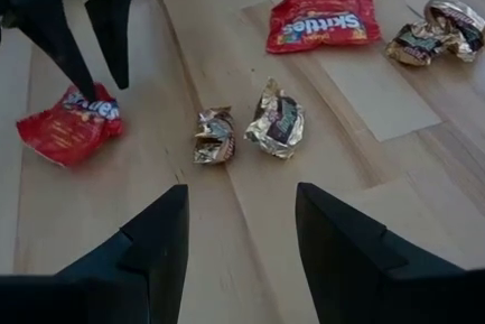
How far off is the red candy packet at pixel column 319, row 18 from whoever took this picture?
~0.284 metres
Can you tell whether the gold-and-dark wrapper at pixel column 274, row 130 is broader than 0.01 metres? Return a boolean.
true
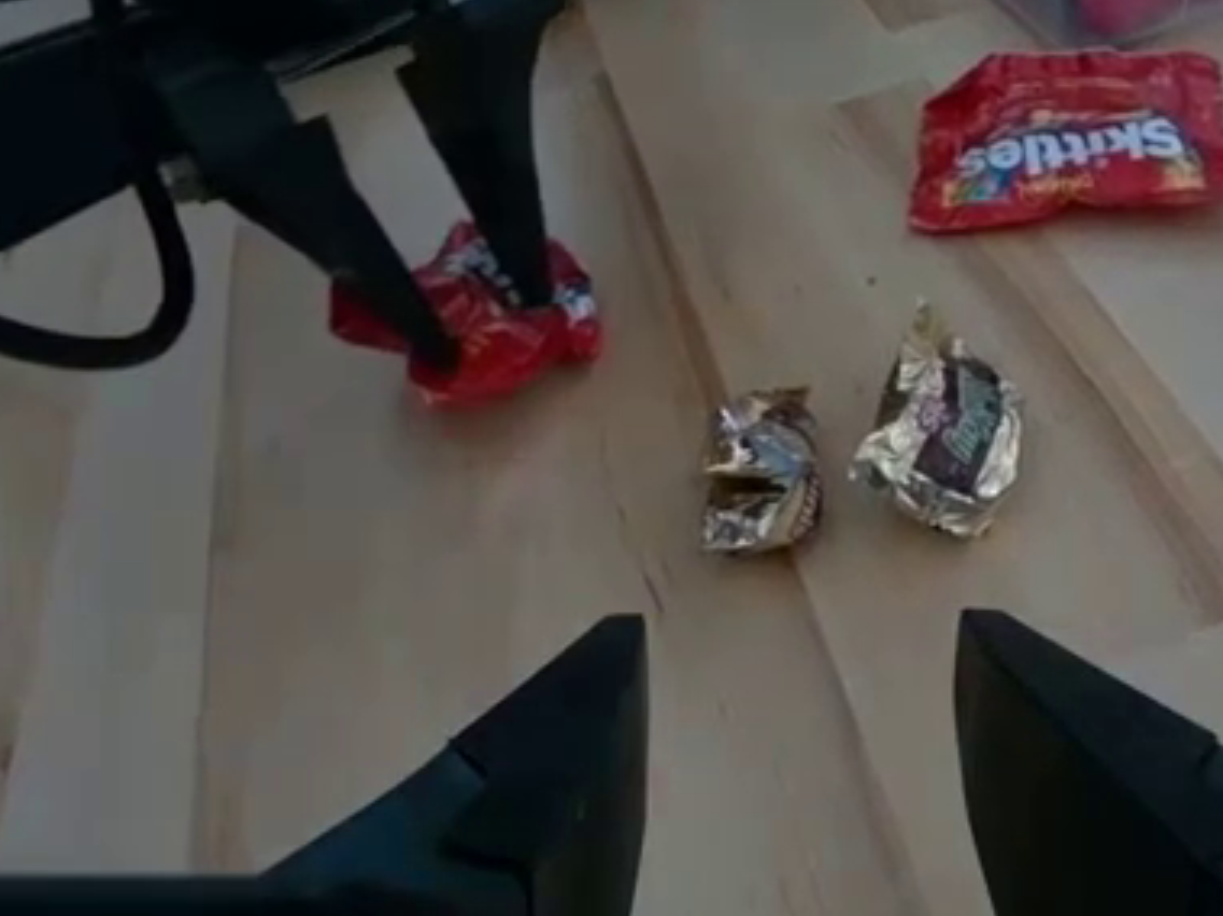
How far off is the red candy packet at pixel column 1066, row 130 from whoever took this picture?
~0.282 metres
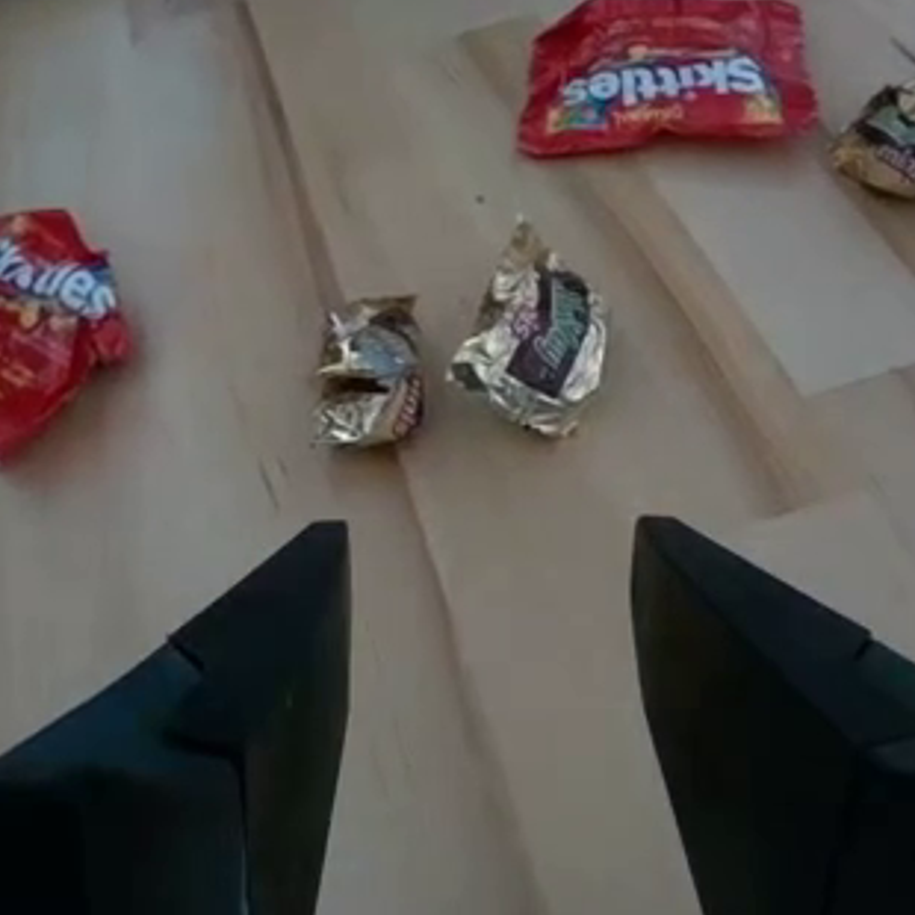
How far off is the gold-and-dark wrapper at pixel column 529, row 361 from whoever took this picture?
~0.216 metres
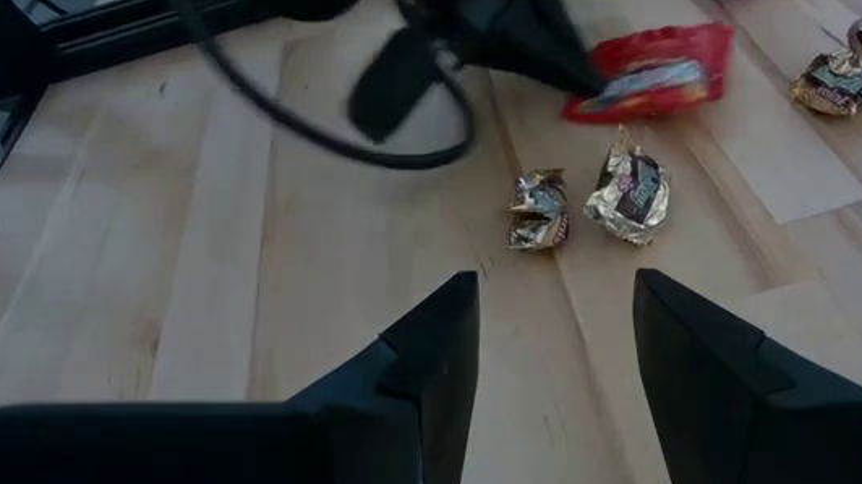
How far off is the gold-wrapped candy at pixel column 627, row 204 from whoever took this picture?
~0.218 metres
